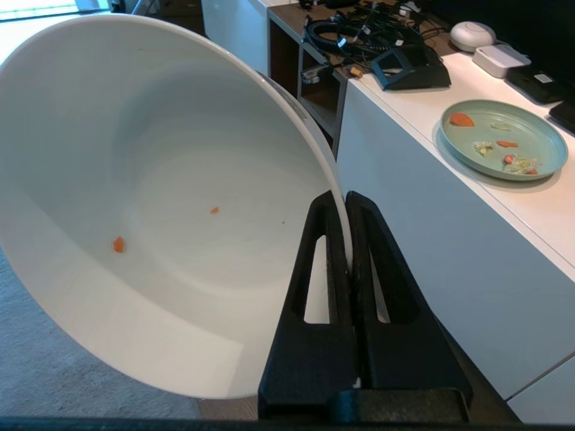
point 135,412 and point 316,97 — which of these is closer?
point 135,412

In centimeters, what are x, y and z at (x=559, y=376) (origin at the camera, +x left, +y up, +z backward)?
(-38.4, -22.8, -51.7)

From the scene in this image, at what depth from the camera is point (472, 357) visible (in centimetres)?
67.9

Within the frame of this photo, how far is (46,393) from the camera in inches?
29.29

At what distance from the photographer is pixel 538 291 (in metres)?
0.505

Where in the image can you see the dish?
(155, 197)

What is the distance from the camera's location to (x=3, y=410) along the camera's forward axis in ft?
2.402

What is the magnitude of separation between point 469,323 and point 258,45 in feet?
3.076

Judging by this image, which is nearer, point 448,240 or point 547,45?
point 448,240

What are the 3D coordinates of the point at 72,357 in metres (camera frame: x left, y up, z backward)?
(0.426, -0.282, -0.790)

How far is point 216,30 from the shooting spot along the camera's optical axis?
58.07 inches

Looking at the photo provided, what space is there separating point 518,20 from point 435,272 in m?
0.597

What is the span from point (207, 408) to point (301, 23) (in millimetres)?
860

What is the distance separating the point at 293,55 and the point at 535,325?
0.878 m

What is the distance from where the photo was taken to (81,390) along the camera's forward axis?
748 millimetres

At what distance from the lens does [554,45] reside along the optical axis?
767 mm

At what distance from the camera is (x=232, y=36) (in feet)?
4.376

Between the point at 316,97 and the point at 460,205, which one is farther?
the point at 316,97
